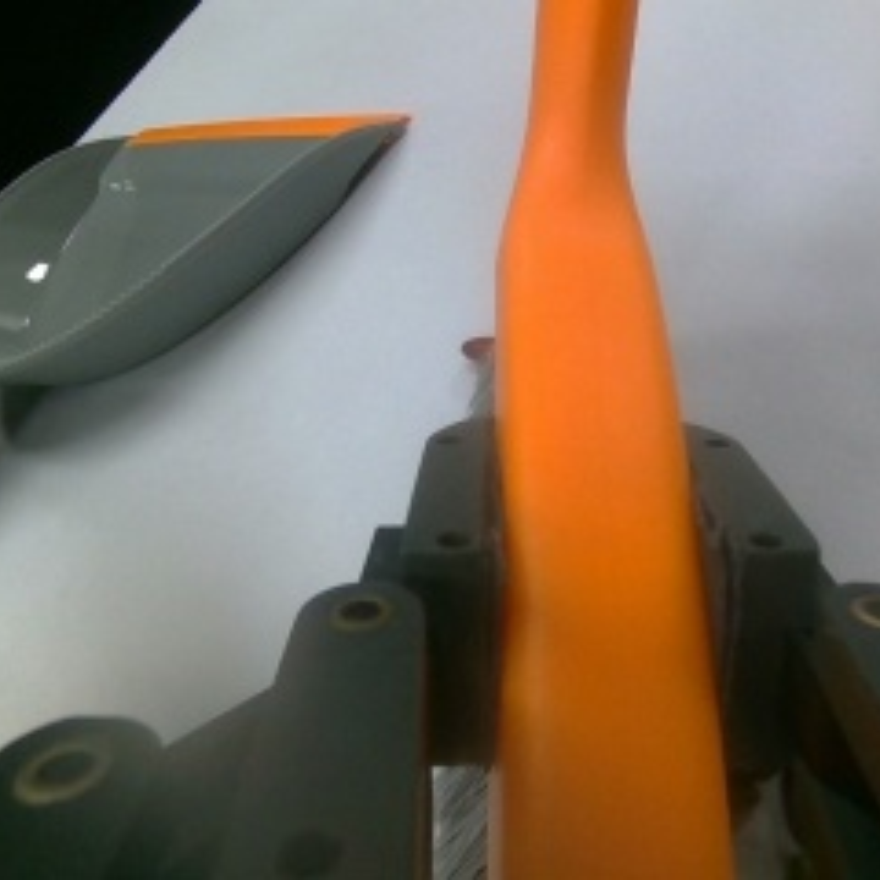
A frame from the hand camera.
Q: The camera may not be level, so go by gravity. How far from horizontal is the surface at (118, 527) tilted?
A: 0 degrees.
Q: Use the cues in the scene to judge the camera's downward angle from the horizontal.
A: 44 degrees.
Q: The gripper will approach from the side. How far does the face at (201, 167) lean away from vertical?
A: 80 degrees.
